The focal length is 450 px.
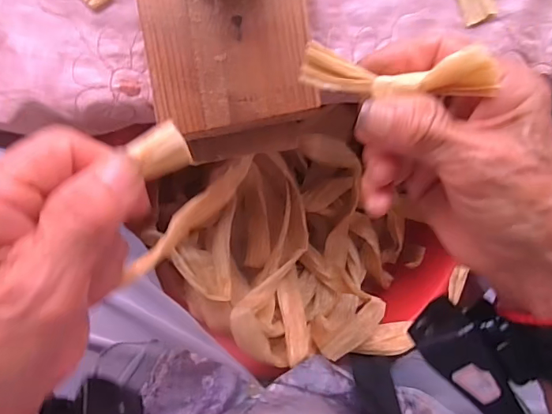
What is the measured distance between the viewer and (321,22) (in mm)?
278

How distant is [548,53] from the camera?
29.3cm

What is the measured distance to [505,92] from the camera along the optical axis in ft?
0.584

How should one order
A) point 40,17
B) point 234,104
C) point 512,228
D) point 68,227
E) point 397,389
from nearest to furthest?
point 68,227 < point 512,228 < point 234,104 < point 40,17 < point 397,389

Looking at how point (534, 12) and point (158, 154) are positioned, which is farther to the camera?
point (534, 12)

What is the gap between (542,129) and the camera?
17.1 centimetres

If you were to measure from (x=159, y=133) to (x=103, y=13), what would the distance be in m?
0.146

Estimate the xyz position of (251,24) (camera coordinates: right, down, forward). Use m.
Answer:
(-0.013, -0.097, 0.240)

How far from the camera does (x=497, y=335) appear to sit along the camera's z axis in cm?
20.9

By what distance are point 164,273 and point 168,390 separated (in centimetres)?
11.4

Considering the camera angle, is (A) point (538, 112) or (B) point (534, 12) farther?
(B) point (534, 12)

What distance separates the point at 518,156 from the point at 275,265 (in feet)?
0.827

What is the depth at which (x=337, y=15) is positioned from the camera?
28.0 centimetres

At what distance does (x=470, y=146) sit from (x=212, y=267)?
25.0cm

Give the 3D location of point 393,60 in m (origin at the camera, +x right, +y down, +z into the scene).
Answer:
(0.051, -0.064, 0.194)

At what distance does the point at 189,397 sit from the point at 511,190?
0.791 ft

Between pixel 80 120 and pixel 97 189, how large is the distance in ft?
0.440

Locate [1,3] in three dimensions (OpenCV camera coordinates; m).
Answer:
(-0.156, -0.116, 0.264)

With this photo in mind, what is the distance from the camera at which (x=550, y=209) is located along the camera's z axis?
0.544ft

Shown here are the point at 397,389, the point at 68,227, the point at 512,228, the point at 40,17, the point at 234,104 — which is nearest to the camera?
the point at 68,227

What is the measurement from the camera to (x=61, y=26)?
271mm

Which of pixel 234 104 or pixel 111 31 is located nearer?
pixel 234 104

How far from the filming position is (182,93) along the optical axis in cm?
23.8
